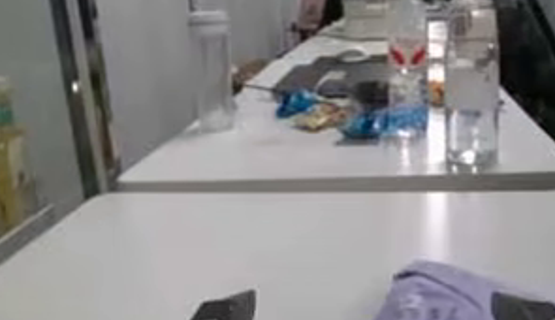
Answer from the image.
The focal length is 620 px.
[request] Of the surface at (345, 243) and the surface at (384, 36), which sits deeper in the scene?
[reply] the surface at (384, 36)
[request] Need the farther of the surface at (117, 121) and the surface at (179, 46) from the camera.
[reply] the surface at (179, 46)
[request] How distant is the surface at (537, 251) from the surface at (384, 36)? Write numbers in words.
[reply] seventy-two inches
